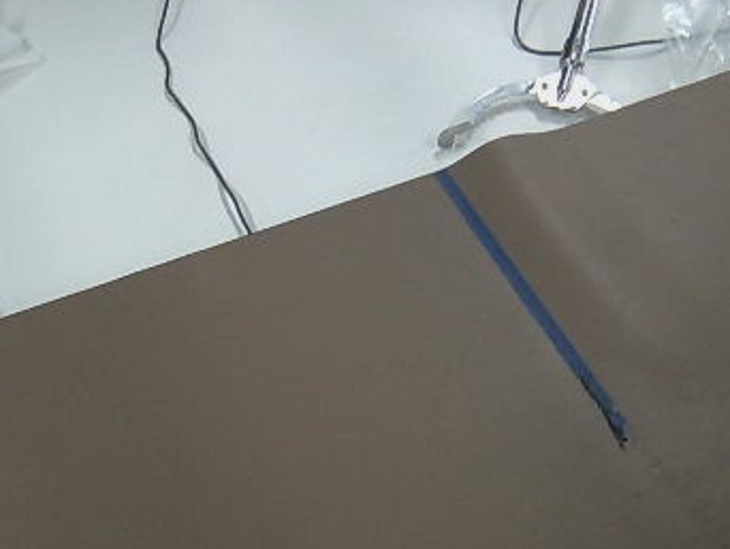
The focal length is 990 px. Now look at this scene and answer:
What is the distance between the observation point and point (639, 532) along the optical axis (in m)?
0.539

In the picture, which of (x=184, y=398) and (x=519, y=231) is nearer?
(x=184, y=398)

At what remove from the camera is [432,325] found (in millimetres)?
638

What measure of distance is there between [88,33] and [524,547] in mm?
743

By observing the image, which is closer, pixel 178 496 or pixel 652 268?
pixel 178 496

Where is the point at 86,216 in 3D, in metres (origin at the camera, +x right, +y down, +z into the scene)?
(-0.244, -0.051, 0.863)

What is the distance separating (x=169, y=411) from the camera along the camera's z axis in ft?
1.972

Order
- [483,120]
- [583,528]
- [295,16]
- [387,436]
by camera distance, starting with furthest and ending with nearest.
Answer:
1. [295,16]
2. [483,120]
3. [387,436]
4. [583,528]

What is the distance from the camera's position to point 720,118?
2.476 feet

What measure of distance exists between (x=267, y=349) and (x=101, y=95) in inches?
17.74

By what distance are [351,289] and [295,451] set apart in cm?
12.8

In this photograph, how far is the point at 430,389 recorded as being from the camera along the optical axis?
1.988ft

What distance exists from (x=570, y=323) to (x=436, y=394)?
10.1cm

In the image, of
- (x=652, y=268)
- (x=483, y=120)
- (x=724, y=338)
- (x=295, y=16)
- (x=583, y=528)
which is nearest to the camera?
(x=583, y=528)

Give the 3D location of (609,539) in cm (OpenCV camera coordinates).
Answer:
(13.2, 14.4, 53.8)

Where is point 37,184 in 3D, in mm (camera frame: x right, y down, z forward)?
(-296, -81, 892)

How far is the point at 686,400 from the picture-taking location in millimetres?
596

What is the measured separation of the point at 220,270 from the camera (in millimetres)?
676

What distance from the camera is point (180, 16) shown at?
1048mm

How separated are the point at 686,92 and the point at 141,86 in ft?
1.653

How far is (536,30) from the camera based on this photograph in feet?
3.299

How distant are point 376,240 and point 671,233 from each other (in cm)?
19.7

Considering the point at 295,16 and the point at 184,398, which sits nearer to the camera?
the point at 184,398
